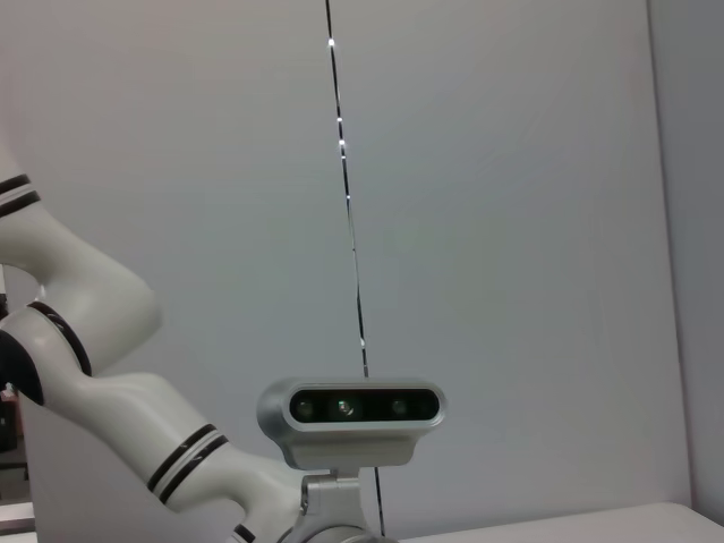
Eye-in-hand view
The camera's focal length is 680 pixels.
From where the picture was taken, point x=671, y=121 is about 85.4 centimetres away.
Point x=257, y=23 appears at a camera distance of 81.7 centimetres.
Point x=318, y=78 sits 83.0 centimetres from the camera.
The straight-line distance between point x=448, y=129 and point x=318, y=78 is 16.9 centimetres.
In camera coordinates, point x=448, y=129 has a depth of 85.0 centimetres.
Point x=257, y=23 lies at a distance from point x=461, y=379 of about 49.7 centimetres.
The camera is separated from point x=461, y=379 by 86.2 centimetres.
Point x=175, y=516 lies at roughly 81.6 centimetres from the camera.
